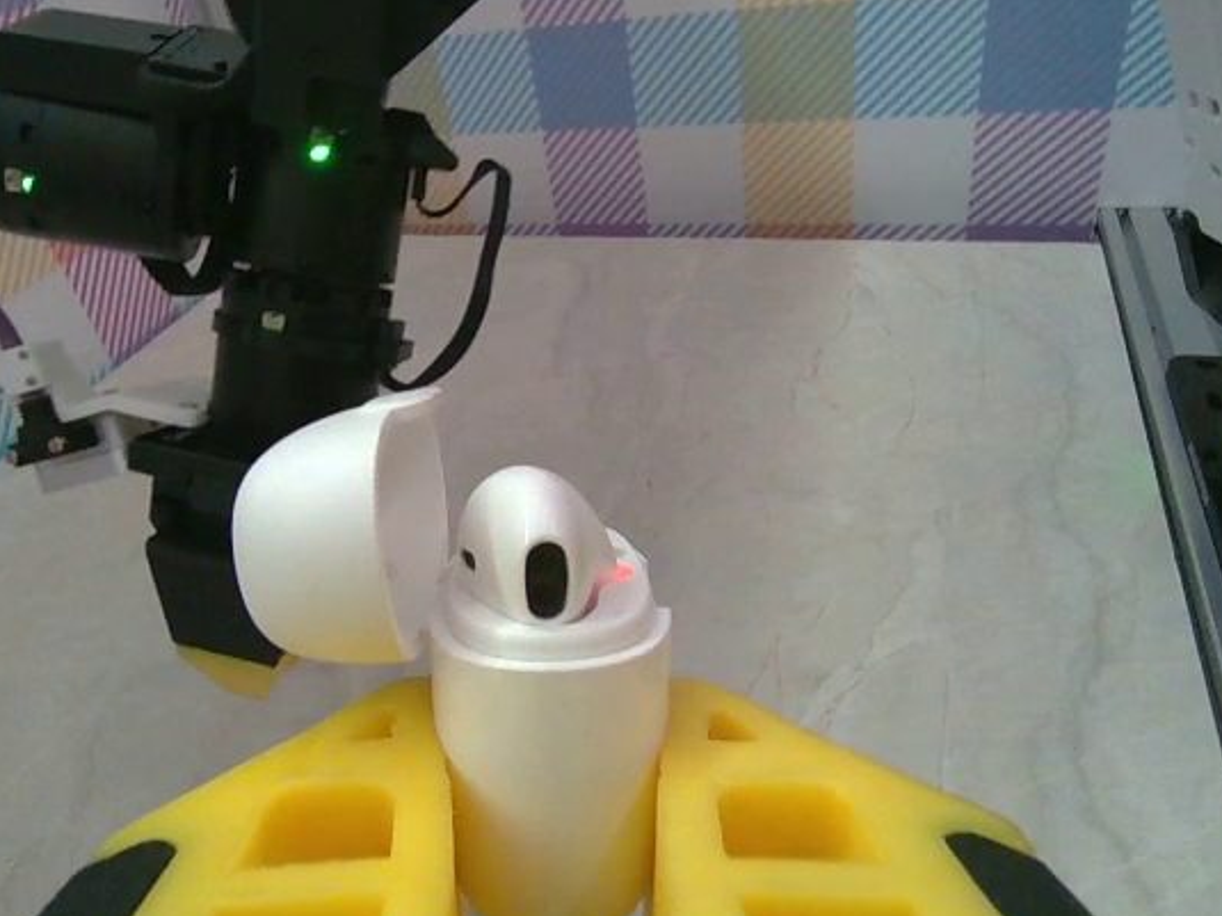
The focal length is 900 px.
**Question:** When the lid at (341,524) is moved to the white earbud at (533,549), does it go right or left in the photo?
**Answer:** right

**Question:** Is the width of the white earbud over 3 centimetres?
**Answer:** no

